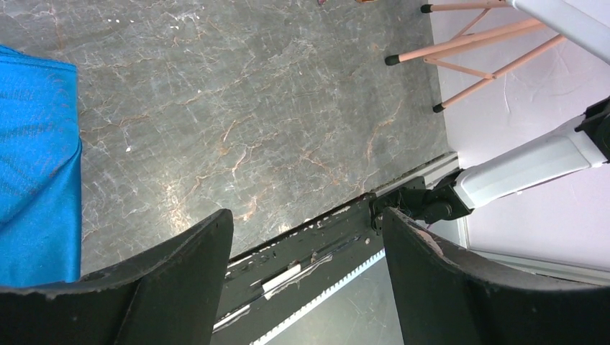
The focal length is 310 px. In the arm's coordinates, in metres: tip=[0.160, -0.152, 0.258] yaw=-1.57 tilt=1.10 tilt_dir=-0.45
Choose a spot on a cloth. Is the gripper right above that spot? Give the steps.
Cloth: at (41, 147)
Where the gripper would land: (157, 198)
Error right in the picture: about -0.099 m
Error up in the picture: about 0.047 m
Picture right, in the arm's axes = (cos(yaw), sin(yaw)) = (cos(-1.57), sin(-1.57)) = (0.001, -1.000)
Picture up, in the arm's axes = (-sin(yaw), cos(yaw)) = (1.000, 0.001)
Move = error right * picture right + error up * picture up = -0.099 * (0.001, -1.000) + 0.047 * (1.000, 0.001) = (0.047, 0.099) m
Goal = tip + move = (0.160, -0.152) + (0.047, 0.099) = (0.207, -0.053) m
Distance to move = sqrt(0.047^2 + 0.099^2) = 0.110 m
Lined up (within 0.02 m)? 0.110 >= 0.02, so no
